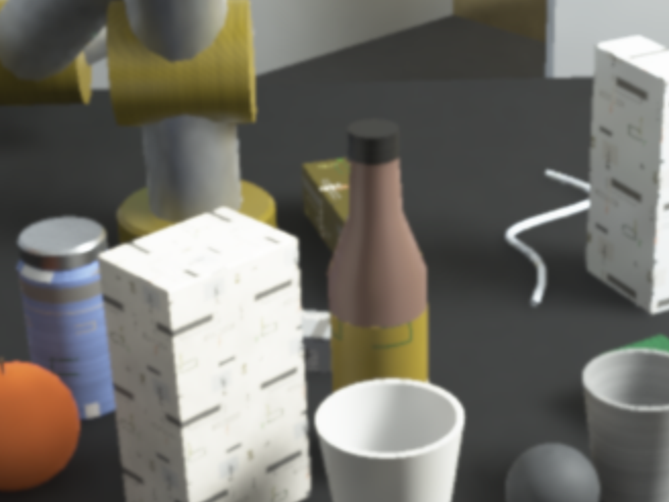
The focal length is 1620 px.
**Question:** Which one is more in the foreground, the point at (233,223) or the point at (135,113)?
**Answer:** the point at (233,223)

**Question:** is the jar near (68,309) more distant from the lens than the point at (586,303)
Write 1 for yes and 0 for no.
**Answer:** 0

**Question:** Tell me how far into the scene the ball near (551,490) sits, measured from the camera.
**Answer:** 0.933 m

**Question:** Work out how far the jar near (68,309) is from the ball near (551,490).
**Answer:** 0.341 m

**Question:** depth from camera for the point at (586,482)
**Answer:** 0.940 m

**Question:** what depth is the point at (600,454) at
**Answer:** 0.976 m

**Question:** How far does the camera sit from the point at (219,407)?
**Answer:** 0.940 m

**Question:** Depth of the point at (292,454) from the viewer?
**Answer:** 0.996 m

